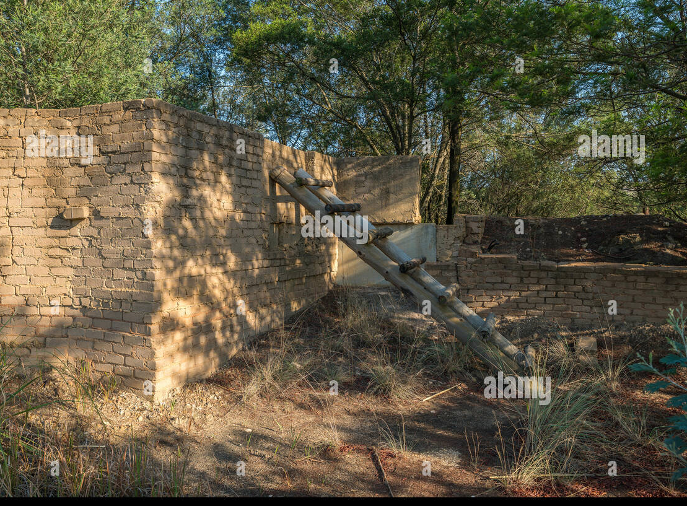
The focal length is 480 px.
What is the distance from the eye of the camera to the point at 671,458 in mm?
4252

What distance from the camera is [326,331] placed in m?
7.45

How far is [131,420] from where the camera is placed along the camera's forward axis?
4898mm

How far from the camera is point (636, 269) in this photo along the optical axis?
7480mm

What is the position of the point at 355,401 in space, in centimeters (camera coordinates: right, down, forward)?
(14, 175, 563)

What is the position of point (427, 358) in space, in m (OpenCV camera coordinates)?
(1.16, 1.47, 6.69)

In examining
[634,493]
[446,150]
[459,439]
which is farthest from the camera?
[446,150]

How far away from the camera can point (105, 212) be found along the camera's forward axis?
17.9 feet

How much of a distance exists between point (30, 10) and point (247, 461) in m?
8.67

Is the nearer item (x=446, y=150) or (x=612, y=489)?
(x=612, y=489)

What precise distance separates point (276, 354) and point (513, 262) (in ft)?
14.0

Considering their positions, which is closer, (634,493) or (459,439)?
(634,493)

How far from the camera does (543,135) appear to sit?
1199 cm

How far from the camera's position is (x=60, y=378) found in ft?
17.8

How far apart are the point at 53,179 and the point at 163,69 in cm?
788

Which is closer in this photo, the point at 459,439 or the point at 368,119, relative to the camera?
the point at 459,439

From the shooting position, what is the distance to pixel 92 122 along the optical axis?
556 centimetres

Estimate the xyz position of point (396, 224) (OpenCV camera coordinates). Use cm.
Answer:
(103, -55, 934)

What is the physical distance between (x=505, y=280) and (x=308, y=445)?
4942 millimetres

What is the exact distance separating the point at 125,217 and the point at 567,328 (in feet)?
22.2

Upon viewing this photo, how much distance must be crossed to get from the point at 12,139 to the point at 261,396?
430cm

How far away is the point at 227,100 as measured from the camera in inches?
661

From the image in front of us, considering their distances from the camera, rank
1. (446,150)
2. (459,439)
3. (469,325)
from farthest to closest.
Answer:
(446,150) → (469,325) → (459,439)
